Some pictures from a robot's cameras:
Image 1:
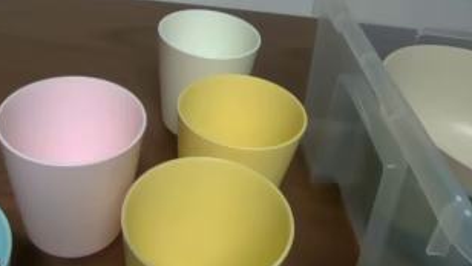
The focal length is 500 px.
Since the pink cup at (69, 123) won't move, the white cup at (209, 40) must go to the left in the image to meet it.
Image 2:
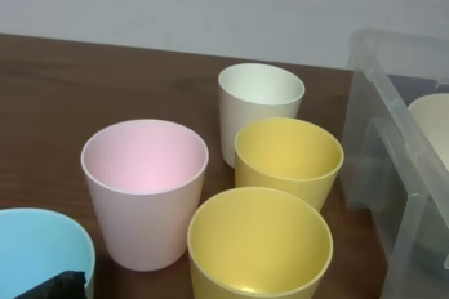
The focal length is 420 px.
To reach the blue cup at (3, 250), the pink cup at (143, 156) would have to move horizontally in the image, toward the left.
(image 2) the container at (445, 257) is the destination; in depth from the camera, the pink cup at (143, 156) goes closer
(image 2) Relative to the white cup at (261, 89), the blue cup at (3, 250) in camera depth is closer.
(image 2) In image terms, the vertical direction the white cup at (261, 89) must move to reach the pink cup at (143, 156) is down.
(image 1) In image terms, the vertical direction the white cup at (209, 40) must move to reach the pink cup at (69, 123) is down.
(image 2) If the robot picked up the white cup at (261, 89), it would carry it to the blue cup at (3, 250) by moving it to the left in the frame.
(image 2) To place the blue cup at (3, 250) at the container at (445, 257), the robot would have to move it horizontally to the right in the image.
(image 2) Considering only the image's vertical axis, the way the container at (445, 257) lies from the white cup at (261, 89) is down.
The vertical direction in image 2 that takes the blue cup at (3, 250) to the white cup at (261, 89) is up.
